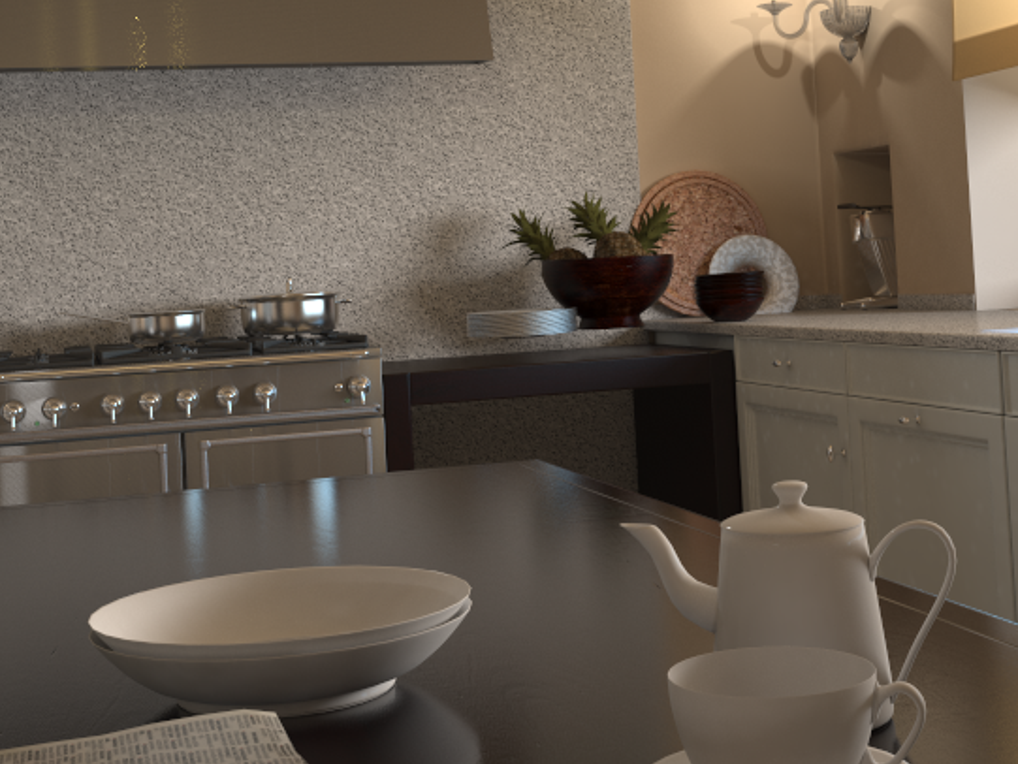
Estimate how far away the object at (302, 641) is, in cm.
125.0
